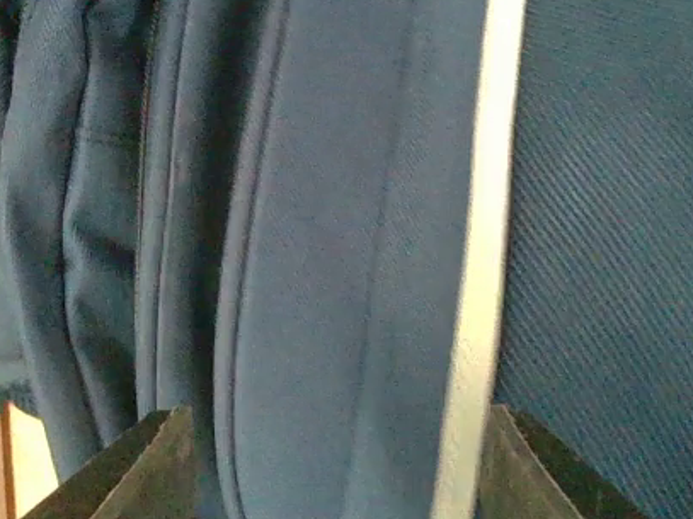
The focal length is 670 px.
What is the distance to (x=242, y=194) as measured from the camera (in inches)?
5.79

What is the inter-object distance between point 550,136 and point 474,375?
5.9 cm

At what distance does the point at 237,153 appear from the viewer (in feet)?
0.490

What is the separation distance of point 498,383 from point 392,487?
0.033 meters

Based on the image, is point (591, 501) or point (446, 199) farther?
point (446, 199)

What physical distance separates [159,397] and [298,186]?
58 mm

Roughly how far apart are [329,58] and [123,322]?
7.9cm

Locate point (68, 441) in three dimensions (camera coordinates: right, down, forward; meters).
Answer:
(-0.063, 0.041, 0.153)

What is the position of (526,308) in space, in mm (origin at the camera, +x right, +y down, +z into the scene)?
(42, 11, 156)

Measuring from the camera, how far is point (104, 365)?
157mm

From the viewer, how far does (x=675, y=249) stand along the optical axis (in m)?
0.159

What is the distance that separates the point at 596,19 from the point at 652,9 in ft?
0.048

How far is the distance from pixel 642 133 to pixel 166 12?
0.116 metres

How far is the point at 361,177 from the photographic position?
152 mm

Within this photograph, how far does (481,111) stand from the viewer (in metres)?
0.153

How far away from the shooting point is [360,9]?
150 millimetres

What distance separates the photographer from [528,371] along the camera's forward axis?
0.512 ft

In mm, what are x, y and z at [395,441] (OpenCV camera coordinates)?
(11, 41, 154)

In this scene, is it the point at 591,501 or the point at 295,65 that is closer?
the point at 591,501

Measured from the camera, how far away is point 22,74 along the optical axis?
0.141 meters
